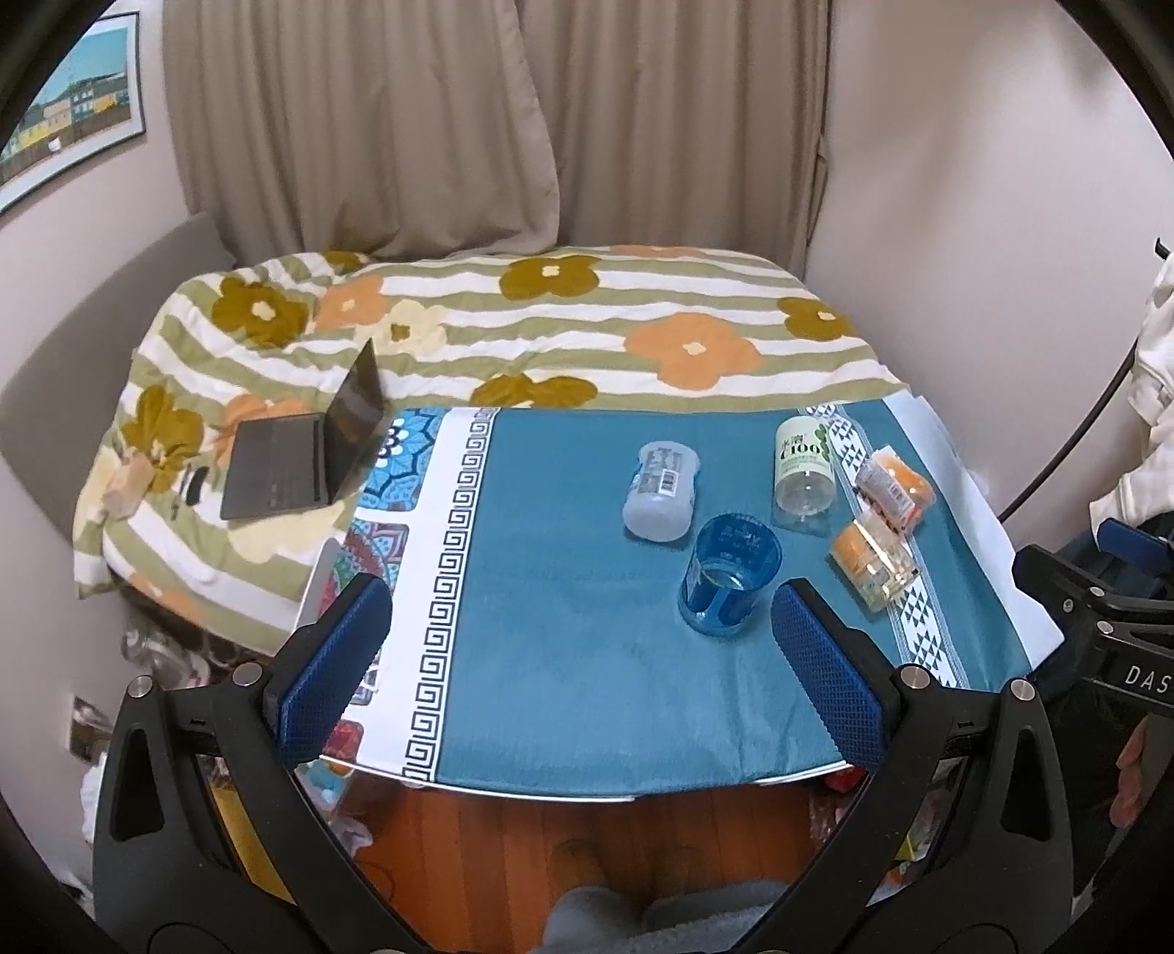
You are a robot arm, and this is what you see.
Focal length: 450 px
**If the grey-white cup at (661, 491) tows the open laptop behind it, which way is the pair heading in the image, left or right?
[A] right
[B] left**
A

**Would swinging the camera left bring the orange-labelled cup at (874, 564) closer to the middle of the image?
[A] yes
[B] no**
B

**Which way does the open laptop travel if it's shoved inward, toward the photo's middle, left or right?
[A] left
[B] right**
B

**If a pointer landed on the orange-and-white cup at (894, 486) when it was meant for the grey-white cup at (661, 491), which direction would correct it, right or left?
[A] right
[B] left**
B

**Is it true that the open laptop is closer to the camera than the orange-labelled cup at (874, 564)?
[A] yes
[B] no**
B

